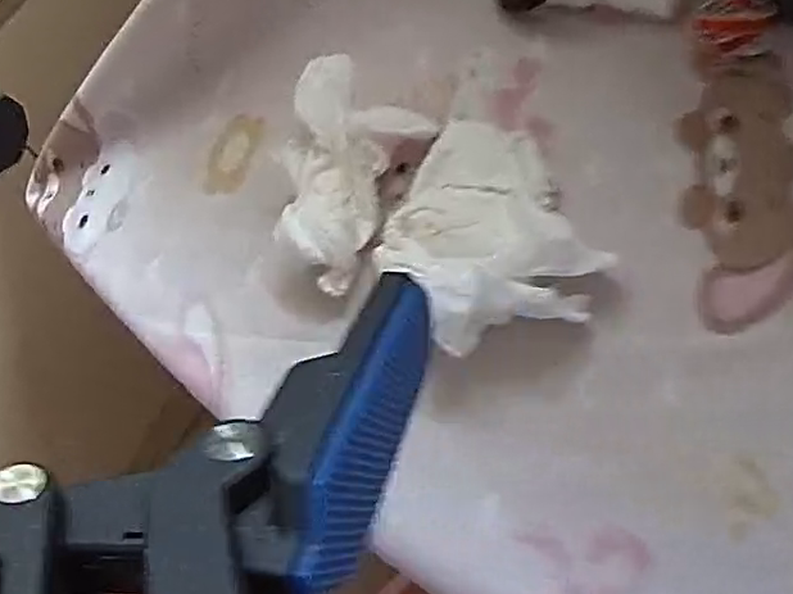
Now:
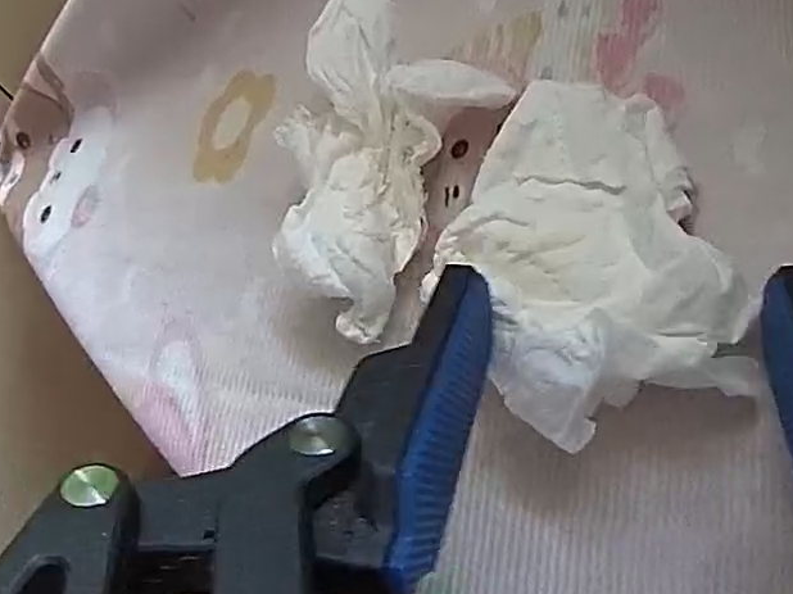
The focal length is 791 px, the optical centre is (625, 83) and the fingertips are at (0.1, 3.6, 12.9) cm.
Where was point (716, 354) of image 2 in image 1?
[561, 296]
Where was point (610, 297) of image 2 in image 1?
[493, 258]
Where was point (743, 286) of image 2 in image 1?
[584, 255]
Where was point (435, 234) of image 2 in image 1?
[384, 221]
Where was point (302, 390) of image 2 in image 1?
[293, 333]
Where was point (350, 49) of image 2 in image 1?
[325, 98]
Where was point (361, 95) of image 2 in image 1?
[333, 130]
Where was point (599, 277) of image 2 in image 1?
[488, 245]
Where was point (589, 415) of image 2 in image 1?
[475, 332]
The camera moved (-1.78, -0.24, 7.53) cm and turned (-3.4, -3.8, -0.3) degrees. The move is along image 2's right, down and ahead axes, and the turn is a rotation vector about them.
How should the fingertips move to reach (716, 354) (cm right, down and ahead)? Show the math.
Match in image 1: (561, 296)
Lens distortion: small
Without the rotation = (561, 296) rotated by (3.4, 3.8, 0.3) degrees = (613, 246)
Parallax in y = 246 − 354 = -108 px
Pixels from centre = 246 − 83 = 163 px
Depth = (focal length × move down − pixels from centre × move ahead) ÷ parallax = (791 × (-0.24) − 163 × 7.53) ÷ (-108) = (-189.84 − 1227.39) ÷ (-108) = -1417.23 ÷ (-108) = 13.1 cm
Right of the camera ≈ 1.6 cm
Down from the camera ≈ 4.7 cm
From the fingertips = (right, down, depth) − fingertips = (1.6, 4.7, 13.1) − (0.1, 3.6, 12.9) = (1.5, 1.1, 0.2) cm
Between the fingers? maybe
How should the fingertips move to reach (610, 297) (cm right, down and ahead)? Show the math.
Match in image 1: (493, 258)
Lens distortion: small
Without the rotation = (493, 258) rotated by (3.4, 3.8, 0.3) degrees = (547, 207)
Parallax in y = 207 − 297 = -90 px
Pixels from centre = 207 − 83 = 124 px
Depth = (focal length × move down − pixels from centre × move ahead) ÷ parallax = (791 × (-0.24) − 124 × 7.53) ÷ (-90) = (-189.84 − 933.72) ÷ (-90) = -1123.56 ÷ (-90) = 12.5 cm
Right of the camera = (x − centre x) × depth ÷ focal length = (610 − 625) × 12.5 ÷ 791 = -0.2 cm
Down from the camera = (y − centre y) × depth ÷ focal length = (297 − 83) × 12.5 ÷ 791 = 3.4 cm
From the fingertips = (right, down, depth) − fingertips = (-0.2, 3.4, 12.5) − (0.1, 3.6, 12.9) = (-0.3, -0.2, -0.4) cm
Between the fingers? yes
